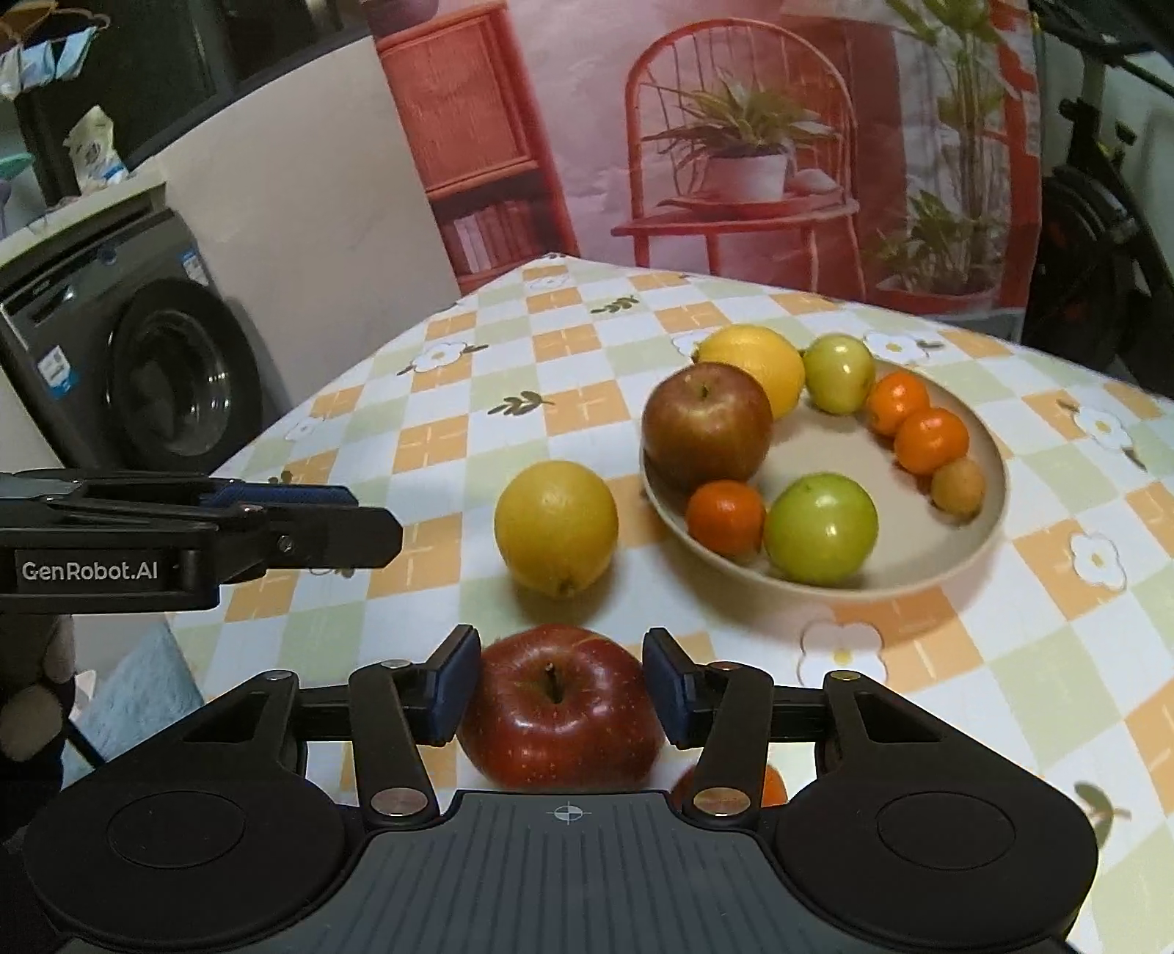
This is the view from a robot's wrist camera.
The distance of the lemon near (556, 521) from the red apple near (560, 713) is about 4.4 in.
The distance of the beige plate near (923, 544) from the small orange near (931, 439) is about 2.2 in.
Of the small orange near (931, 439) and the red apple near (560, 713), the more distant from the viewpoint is the small orange.
